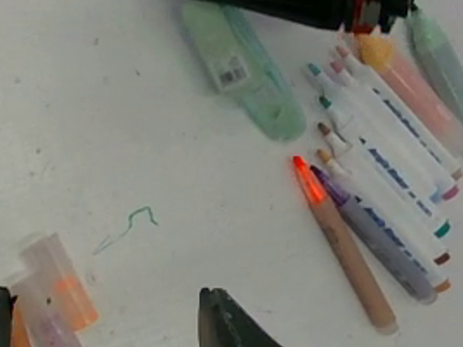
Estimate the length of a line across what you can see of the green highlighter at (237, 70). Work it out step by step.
Real size ≈ 2.9 cm
Opposite edges: (216, 85), (265, 53)
Apparent size = √((265 - 216)² + (85 - 53)²) = 59 px
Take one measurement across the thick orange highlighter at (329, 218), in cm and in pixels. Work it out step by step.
Real size ≈ 10.9 cm
Opposite edges: (296, 156), (390, 332)
Apparent size = √((390 - 296)² + (332 - 156)²) = 200 px
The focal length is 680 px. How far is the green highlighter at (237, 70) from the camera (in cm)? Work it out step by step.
Distance from the camera = focal length · real size / apparent size = 680 · 2.9 / 59 = 33.4 cm
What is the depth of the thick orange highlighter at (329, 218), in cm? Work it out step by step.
Distance from the camera = focal length · real size / apparent size = 680 · 10.9 / 200 = 37.1 cm
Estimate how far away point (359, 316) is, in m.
0.354
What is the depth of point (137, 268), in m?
0.294
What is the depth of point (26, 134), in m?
0.281
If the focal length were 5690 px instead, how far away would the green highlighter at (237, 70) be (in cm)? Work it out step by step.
Distance from the camera = focal length · real size / apparent size = 5690 · 2.9 / 59 = 279.7 cm
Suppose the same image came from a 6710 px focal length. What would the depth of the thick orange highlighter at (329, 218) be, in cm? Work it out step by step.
Distance from the camera = focal length · real size / apparent size = 6710 · 10.9 / 200 = 365.7 cm
